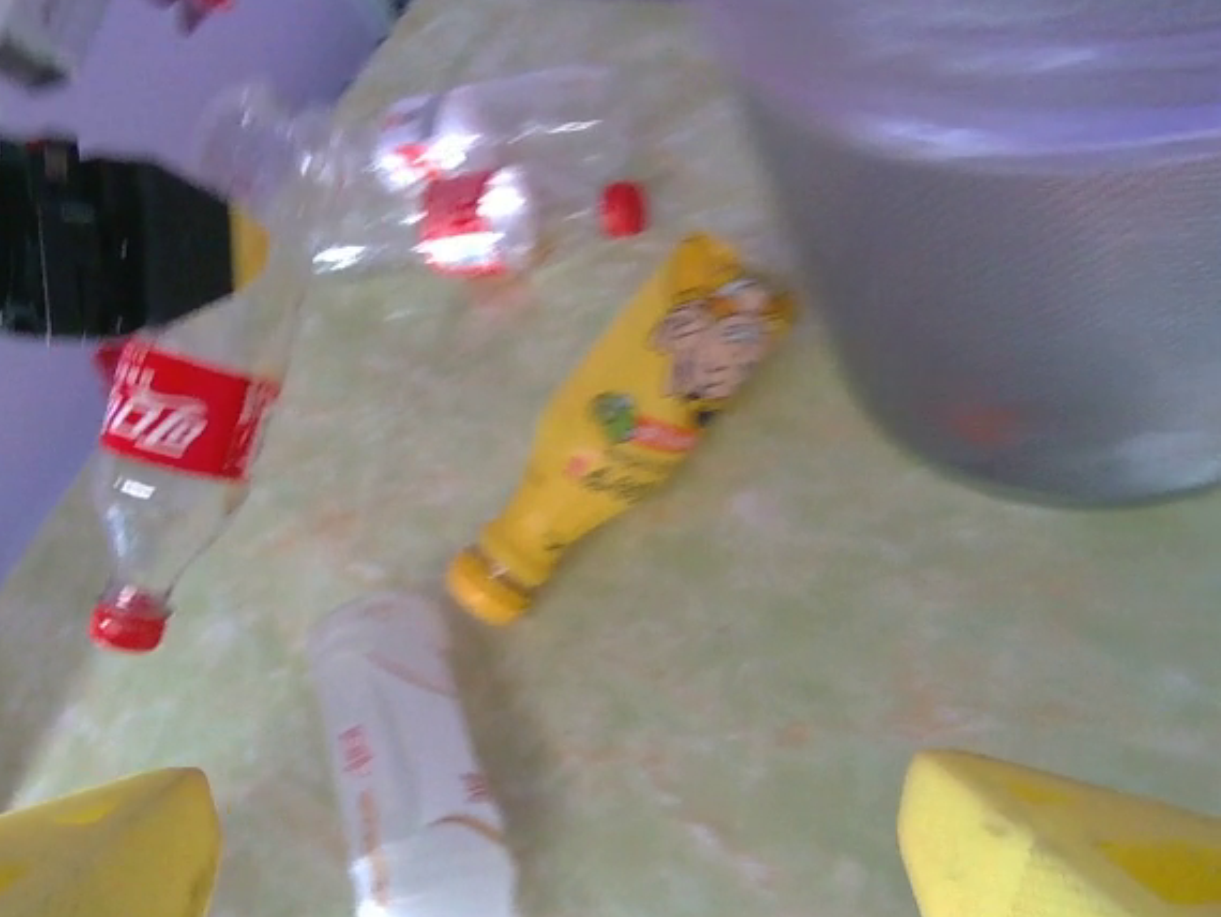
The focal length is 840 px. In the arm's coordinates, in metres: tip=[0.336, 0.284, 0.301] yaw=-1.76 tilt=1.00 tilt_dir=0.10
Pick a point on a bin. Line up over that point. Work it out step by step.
Bin: at (988, 279)
Where the gripper would land: (858, 885)
Gap right in the image: about 0.078 m
Gap up in the image: about 0.131 m
Image right, in the arm's axes = (cos(yaw), sin(yaw)) = (cos(-1.76), sin(-1.76)) = (-0.188, -0.982)
Image up, in the arm's axes = (-sin(yaw), cos(yaw)) = (0.982, -0.188)
Move = gap right * image right + gap up * image up = 0.078 * (-0.188, -0.982) + 0.131 * (0.982, -0.188) = (0.114, -0.101) m
Target = tip + move = (0.336, 0.284) + (0.114, -0.101) = (0.450, 0.183) m
Length of the move = sqrt(0.114^2 + (-0.101)^2) = 0.152 m
Lined up before moving (within 0.02 m)? 0.152 >= 0.02, so no
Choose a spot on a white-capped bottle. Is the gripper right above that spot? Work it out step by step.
White-capped bottle: at (414, 791)
Where the gripper would land: (858, 885)
Gap right in the image: about -0.168 m
Gap up in the image: about 0.040 m
Image right, in the arm's axes = (cos(yaw), sin(yaw)) = (cos(-1.76), sin(-1.76)) = (-0.188, -0.982)
Image up, in the arm's axes = (-sin(yaw), cos(yaw)) = (0.982, -0.188)
Move = gap right * image right + gap up * image up = -0.168 * (-0.188, -0.982) + 0.040 * (0.982, -0.188) = (0.071, 0.157) m
Target = tip + move = (0.336, 0.284) + (0.071, 0.157) = (0.407, 0.441) m
Length of the move = sqrt(0.071^2 + 0.157^2) = 0.172 m
Lined up (within 0.02 m)? 0.172 >= 0.02, so no
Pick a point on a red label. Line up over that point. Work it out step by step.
Red label: at (172, 440)
Where the gripper would land: (858, 885)
Gap right in the image: about -0.216 m
Gap up in the image: about 0.163 m
Image right, in the arm's axes = (cos(yaw), sin(yaw)) = (cos(-1.76), sin(-1.76)) = (-0.188, -0.982)
Image up, in the arm's axes = (-sin(yaw), cos(yaw)) = (0.982, -0.188)
Move = gap right * image right + gap up * image up = -0.216 * (-0.188, -0.982) + 0.163 * (0.982, -0.188) = (0.201, 0.181) m
Target = tip + move = (0.336, 0.284) + (0.201, 0.181) = (0.537, 0.465) m
Length of the move = sqrt(0.201^2 + 0.181^2) = 0.270 m
Lined up before moving (within 0.02 m)? 0.270 >= 0.02, so no
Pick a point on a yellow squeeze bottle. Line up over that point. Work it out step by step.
Yellow squeeze bottle: at (611, 440)
Where the gripper would land: (858, 885)
Gap right in the image: about -0.065 m
Gap up in the image: about 0.180 m
Image right, in the arm's axes = (cos(yaw), sin(yaw)) = (cos(-1.76), sin(-1.76)) = (-0.188, -0.982)
Image up, in the arm's axes = (-sin(yaw), cos(yaw)) = (0.982, -0.188)
Move = gap right * image right + gap up * image up = -0.065 * (-0.188, -0.982) + 0.180 * (0.982, -0.188) = (0.189, 0.030) m
Target = tip + move = (0.336, 0.284) + (0.189, 0.030) = (0.525, 0.314) m
Length of the move = sqrt(0.189^2 + 0.030^2) = 0.191 m
Lined up before moving (within 0.02 m)? 0.191 >= 0.02, so no
